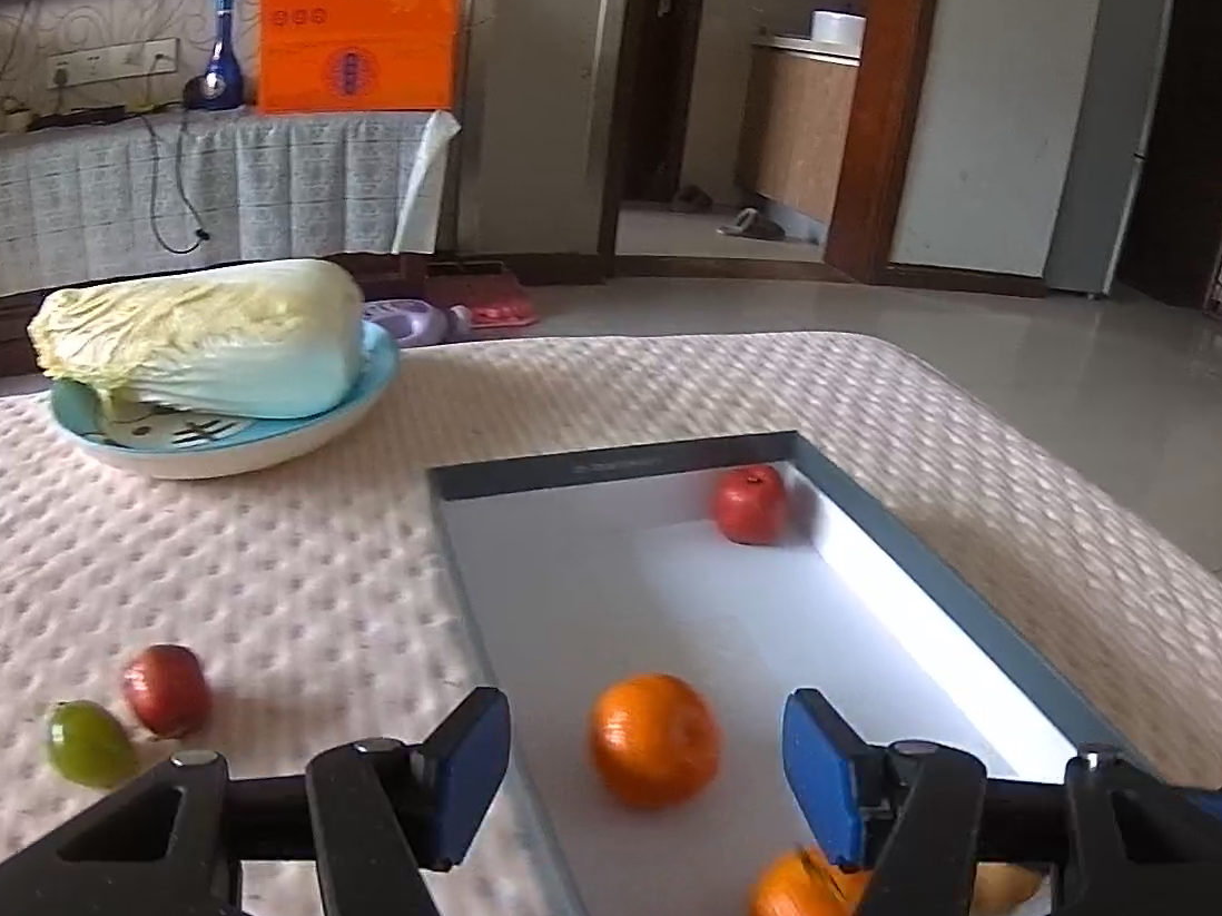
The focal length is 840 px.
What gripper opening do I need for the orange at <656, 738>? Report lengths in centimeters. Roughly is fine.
4
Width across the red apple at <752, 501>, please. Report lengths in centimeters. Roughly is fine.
3
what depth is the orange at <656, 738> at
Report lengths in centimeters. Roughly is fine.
22
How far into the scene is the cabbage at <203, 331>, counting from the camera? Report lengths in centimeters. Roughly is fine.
37
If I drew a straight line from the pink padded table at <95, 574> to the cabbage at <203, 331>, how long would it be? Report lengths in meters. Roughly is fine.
0.14
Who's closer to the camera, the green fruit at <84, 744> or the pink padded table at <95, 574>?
green fruit
